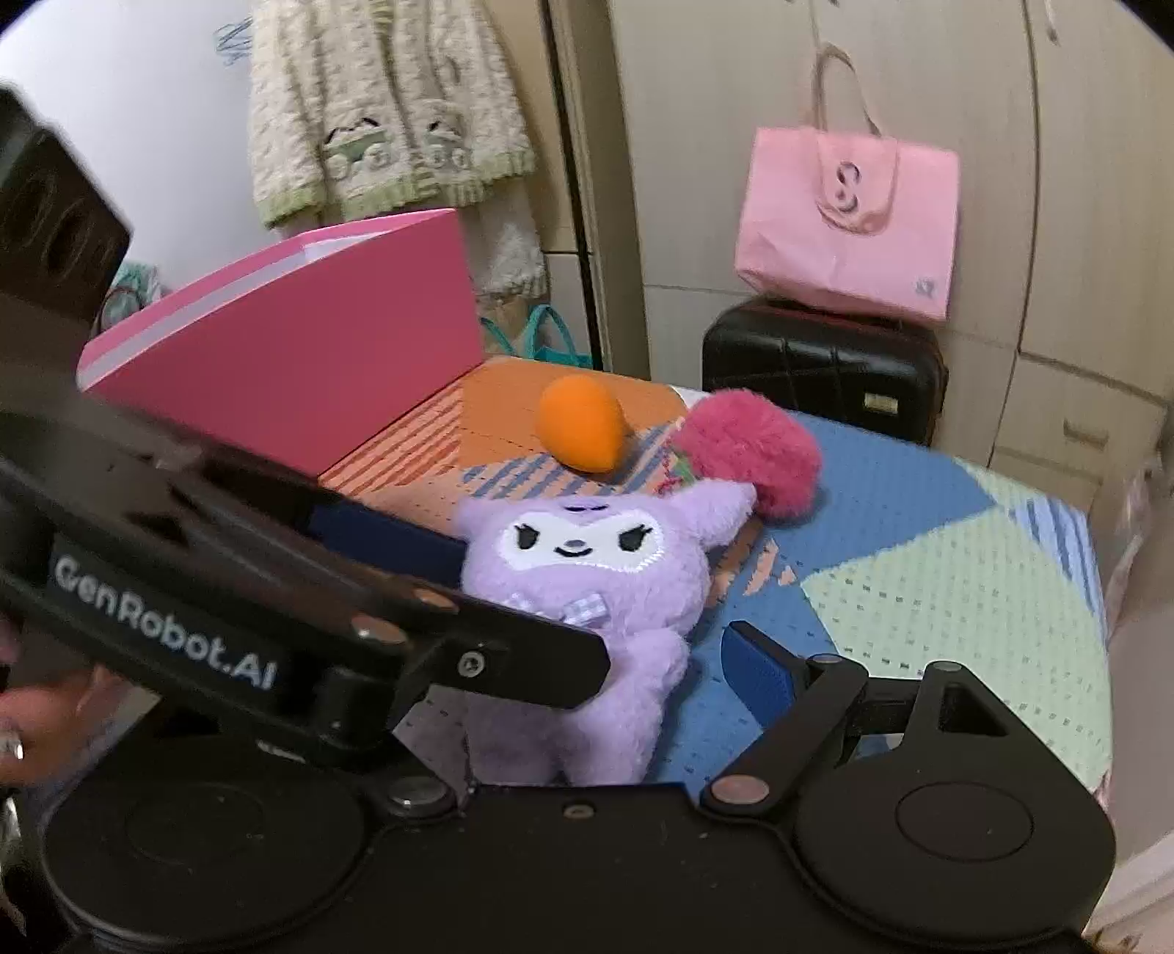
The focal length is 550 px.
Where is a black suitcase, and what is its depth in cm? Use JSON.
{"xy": [878, 376], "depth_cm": 62.9}
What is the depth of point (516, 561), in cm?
15.7
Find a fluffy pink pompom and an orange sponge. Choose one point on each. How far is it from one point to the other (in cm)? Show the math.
Fluffy pink pompom: at (735, 435), depth ≈ 18.3 cm
Orange sponge: at (580, 425), depth ≈ 23.5 cm
Difference in the image plane ≈ 5.4 cm
Depth difference = 23.5 - 18.3 = 5.2 cm
Total distance = √(difference in the image plane² + depth difference²) = √(5.4² + 5.2²) = 7.5 cm
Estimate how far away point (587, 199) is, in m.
1.054
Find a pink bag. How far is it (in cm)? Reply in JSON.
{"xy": [850, 223], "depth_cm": 61.5}
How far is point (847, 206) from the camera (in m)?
0.610
